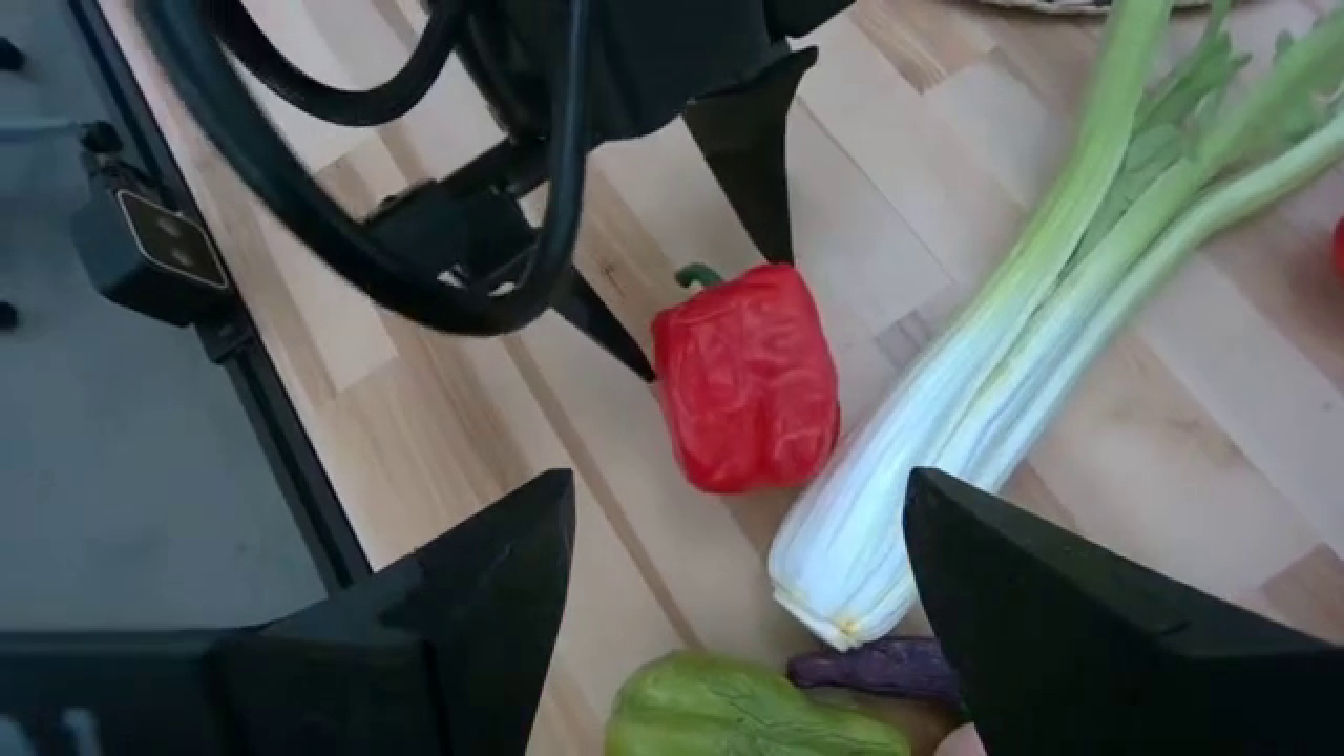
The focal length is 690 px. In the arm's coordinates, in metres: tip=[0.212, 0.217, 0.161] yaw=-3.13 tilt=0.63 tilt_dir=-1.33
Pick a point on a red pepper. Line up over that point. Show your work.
Red pepper: at (748, 385)
Spot straight below the gripper: (773, 529)
Offset right in the picture ≈ -0.005 m
Offset up in the picture ≈ 0.045 m
Picture right, in the arm's axes = (cos(yaw), sin(yaw)) = (cos(-3.13), sin(-3.13)) = (-1.000, -0.012)
Picture up, in the arm's axes = (-sin(yaw), cos(yaw)) = (0.012, -1.000)
Move = offset right · picture right + offset up · picture up = -0.005 · (-1.000, -0.012) + 0.045 · (0.012, -1.000) = (0.006, -0.045) m
Target = tip + move = (0.212, 0.217) + (0.006, -0.045) = (0.218, 0.172) m
Length of the move = √(0.006² + (-0.045)²) = 0.045 m
Lined up before moving (within 0.02 m)? 0.045 ≥ 0.02, so no
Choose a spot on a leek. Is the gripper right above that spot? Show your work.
Leek: at (1187, 160)
Spot straight below the gripper: (773, 529)
Offset right in the picture ≈ 0.159 m
Offset up in the picture ≈ 0.132 m
Picture right, in the arm's axes = (cos(yaw), sin(yaw)) = (cos(-3.13), sin(-3.13)) = (-1.000, -0.012)
Picture up, in the arm's axes = (-sin(yaw), cos(yaw)) = (0.012, -1.000)
Move = offset right · picture right + offset up · picture up = 0.159 · (-1.000, -0.012) + 0.132 · (0.012, -1.000) = (-0.157, -0.134) m
Target = tip + move = (0.212, 0.217) + (-0.157, -0.134) = (0.055, 0.083) m
Length of the move = √((-0.157)² + (-0.134)²) = 0.206 m
Lined up (within 0.02 m)? 0.206 ≥ 0.02, so no
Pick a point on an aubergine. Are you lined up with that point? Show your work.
Aubergine: at (897, 668)
Spot straight below the gripper: (773, 529)
Offset right in the picture ≈ 0.041 m
Offset up in the picture ≈ -0.048 m
Picture right, in the arm's axes = (cos(yaw), sin(yaw)) = (cos(-3.13), sin(-3.13)) = (-1.000, -0.012)
Picture up, in the arm's axes = (-sin(yaw), cos(yaw)) = (0.012, -1.000)
Move = offset right · picture right + offset up · picture up = 0.041 · (-1.000, -0.012) + (-0.048) · (0.012, -1.000) = (-0.042, 0.048) m
Target = tip + move = (0.212, 0.217) + (-0.042, 0.048) = (0.170, 0.265) m
Length of the move = √((-0.042)² + 0.048²) = 0.064 m
Lined up (within 0.02 m)? 0.064 ≥ 0.02, so no
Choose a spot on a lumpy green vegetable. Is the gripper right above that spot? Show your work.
Lumpy green vegetable: at (706, 704)
Spot straight below the gripper: (773, 529)
Offset right in the picture ≈ -0.023 m
Offset up in the picture ≈ -0.057 m
Picture right, in the arm's axes = (cos(yaw), sin(yaw)) = (cos(-3.13), sin(-3.13)) = (-1.000, -0.012)
Picture up, in the arm's axes = (-sin(yaw), cos(yaw)) = (0.012, -1.000)
Move = offset right · picture right + offset up · picture up = -0.023 · (-1.000, -0.012) + (-0.057) · (0.012, -1.000) = (0.022, 0.057) m
Target = tip + move = (0.212, 0.217) + (0.022, 0.057) = (0.234, 0.274) m
Length of the move = √(0.022² + 0.057²) = 0.061 m
Lined up (within 0.02 m)? 0.061 ≥ 0.02, so no
